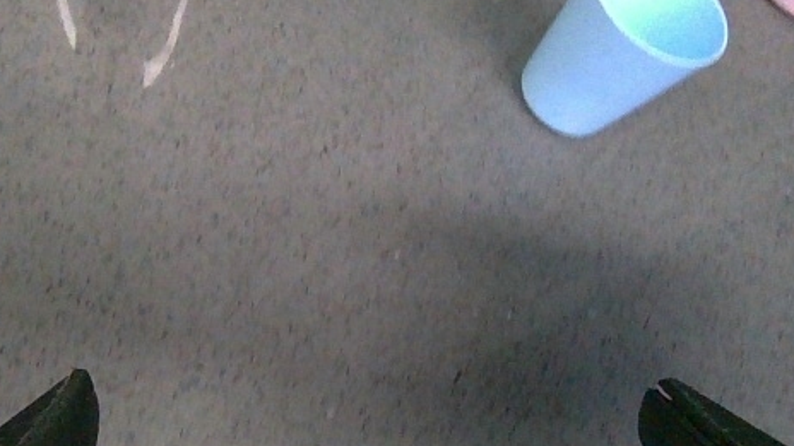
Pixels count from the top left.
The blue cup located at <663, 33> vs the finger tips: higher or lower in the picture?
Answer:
higher
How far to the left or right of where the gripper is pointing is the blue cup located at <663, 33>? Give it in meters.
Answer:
right: 0.187 meters
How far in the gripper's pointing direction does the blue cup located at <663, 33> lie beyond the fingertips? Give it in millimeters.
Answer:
300 millimeters
